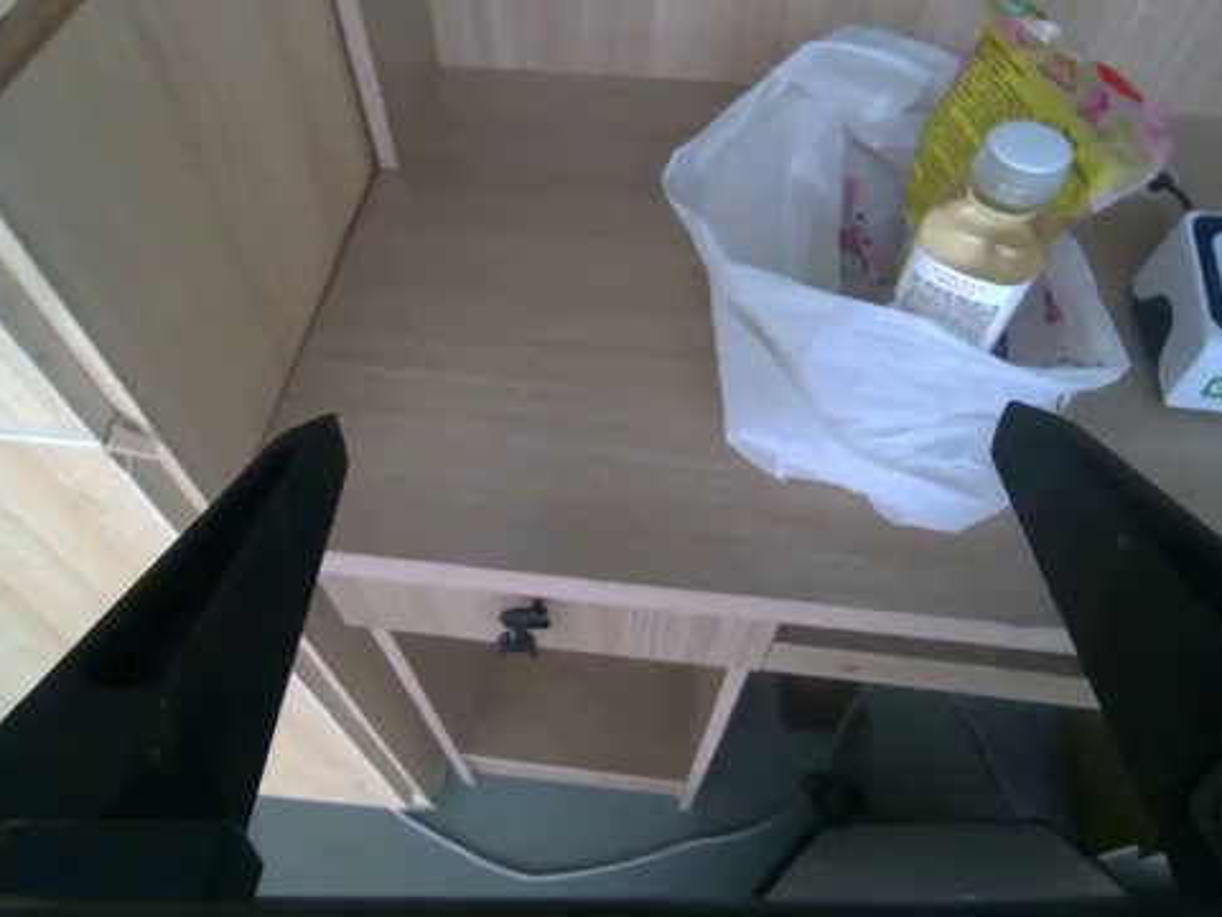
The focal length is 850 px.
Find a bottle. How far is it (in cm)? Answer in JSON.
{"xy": [976, 263], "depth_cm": 41.2}
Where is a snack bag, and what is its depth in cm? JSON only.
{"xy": [1032, 80], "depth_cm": 46.4}
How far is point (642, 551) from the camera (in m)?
0.467
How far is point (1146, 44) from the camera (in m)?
0.645
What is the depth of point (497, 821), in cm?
105.8
